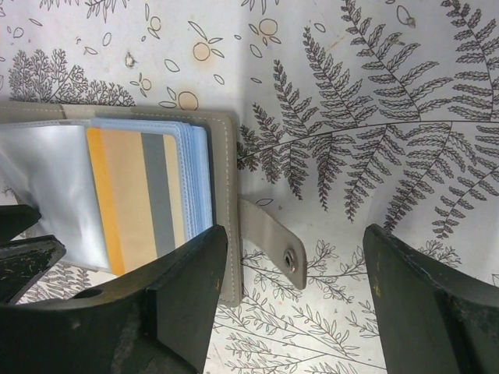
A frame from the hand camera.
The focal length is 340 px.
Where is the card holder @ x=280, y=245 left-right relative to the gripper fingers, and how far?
Maybe 0.007m to the left.

